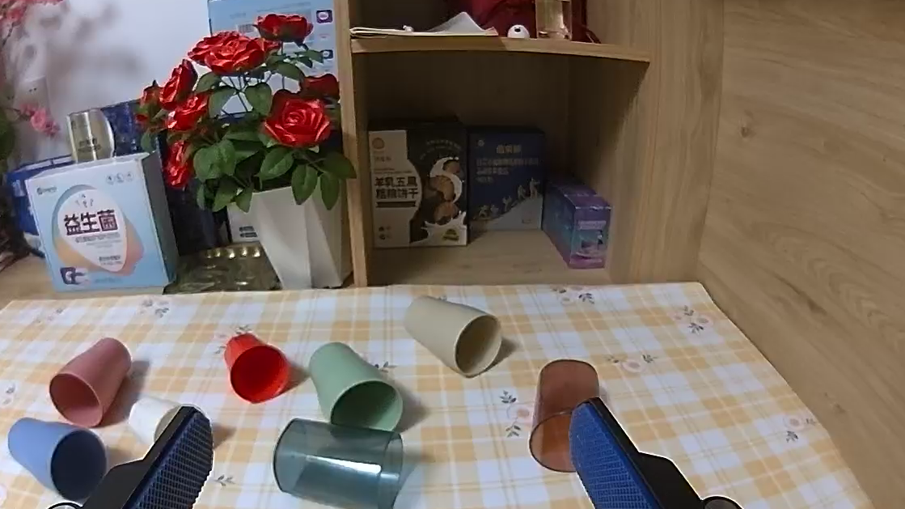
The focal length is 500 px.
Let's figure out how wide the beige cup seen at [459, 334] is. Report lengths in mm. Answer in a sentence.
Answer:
The beige cup seen at [459, 334] has a width of 62 mm.
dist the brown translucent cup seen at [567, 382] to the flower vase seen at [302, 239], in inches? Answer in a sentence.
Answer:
Measured point to point, the brown translucent cup seen at [567, 382] and the flower vase seen at [302, 239] are 16.7 in apart.
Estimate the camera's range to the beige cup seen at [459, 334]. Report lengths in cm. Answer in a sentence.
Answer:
The range from the camera to the beige cup seen at [459, 334] is 50.0 cm.
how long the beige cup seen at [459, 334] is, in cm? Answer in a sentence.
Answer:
In the real world, the longest dimension of the beige cup seen at [459, 334] is about 11.4 cm.
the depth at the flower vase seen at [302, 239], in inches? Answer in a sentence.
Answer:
Relative to the camera, the flower vase seen at [302, 239] sits at a depth of 27.6 in.
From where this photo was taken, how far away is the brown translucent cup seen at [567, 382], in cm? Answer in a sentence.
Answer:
Relative to the camera, the brown translucent cup seen at [567, 382] sits at a depth of 41.5 cm.
